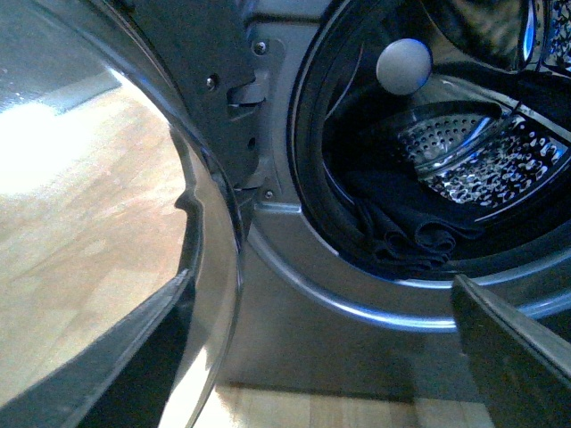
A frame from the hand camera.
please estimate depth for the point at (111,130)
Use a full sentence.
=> Along the camera's viewing axis, the point at (111,130) is 0.17 meters out.
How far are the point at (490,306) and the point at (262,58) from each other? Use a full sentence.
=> The point at (490,306) and the point at (262,58) are 0.29 meters apart.
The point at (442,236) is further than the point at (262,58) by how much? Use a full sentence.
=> The front-to-back separation from the point at (262,58) back to the point at (442,236) is 0.11 meters.
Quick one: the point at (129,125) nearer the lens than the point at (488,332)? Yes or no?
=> no
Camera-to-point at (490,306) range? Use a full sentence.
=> From the lens, the point at (490,306) is about 0.08 meters away.
